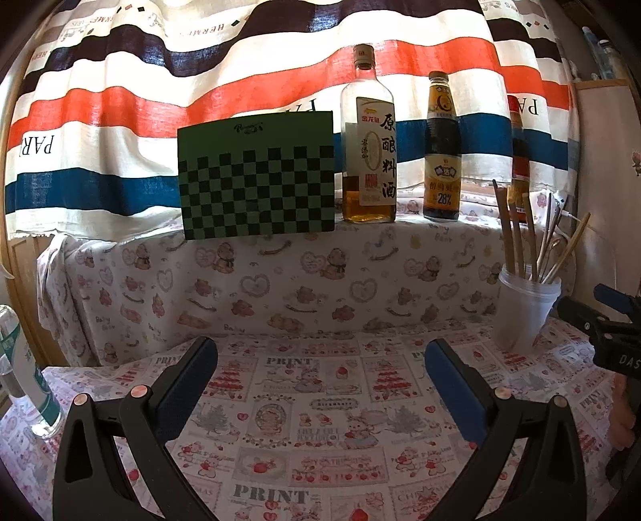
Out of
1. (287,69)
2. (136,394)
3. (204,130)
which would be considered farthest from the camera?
(287,69)

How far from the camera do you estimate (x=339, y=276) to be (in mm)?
294

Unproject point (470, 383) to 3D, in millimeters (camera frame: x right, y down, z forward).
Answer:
(51, 39, 65)

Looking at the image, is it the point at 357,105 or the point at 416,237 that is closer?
the point at 357,105

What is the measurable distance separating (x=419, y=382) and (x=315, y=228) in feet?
0.657

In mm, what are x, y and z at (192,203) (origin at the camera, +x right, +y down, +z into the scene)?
(-140, -71, 239)

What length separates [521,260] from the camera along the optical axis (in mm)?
206

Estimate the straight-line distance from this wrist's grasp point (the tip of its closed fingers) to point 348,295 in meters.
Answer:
0.177

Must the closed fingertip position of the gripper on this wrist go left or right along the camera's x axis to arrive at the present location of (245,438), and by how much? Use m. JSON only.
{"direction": "left", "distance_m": 0.062}

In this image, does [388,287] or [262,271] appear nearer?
[262,271]

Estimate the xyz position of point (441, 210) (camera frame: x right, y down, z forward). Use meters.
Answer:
(0.179, -0.084, 0.323)

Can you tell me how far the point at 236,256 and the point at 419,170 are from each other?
0.293m

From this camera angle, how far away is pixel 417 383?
0.223 metres

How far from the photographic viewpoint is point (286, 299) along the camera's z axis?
29.8 centimetres

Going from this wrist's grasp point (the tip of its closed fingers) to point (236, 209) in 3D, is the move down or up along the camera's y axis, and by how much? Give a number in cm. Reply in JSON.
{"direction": "up", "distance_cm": 9.6}

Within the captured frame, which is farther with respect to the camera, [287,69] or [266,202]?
[287,69]

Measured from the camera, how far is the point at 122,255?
272mm

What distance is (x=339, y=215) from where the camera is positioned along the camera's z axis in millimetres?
322

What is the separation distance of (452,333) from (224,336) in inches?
12.66

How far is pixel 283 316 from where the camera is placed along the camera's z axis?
0.311 m

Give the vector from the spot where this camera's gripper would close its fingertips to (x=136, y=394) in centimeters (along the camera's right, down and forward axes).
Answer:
(-5.8, 0.5, -7.6)

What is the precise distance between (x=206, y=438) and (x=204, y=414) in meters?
0.030

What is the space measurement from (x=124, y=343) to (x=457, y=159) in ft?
2.015

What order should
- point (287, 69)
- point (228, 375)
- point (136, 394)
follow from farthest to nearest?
point (287, 69), point (228, 375), point (136, 394)

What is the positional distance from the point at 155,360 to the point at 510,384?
45.5 centimetres

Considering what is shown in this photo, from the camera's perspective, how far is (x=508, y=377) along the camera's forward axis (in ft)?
0.654

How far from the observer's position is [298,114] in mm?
215
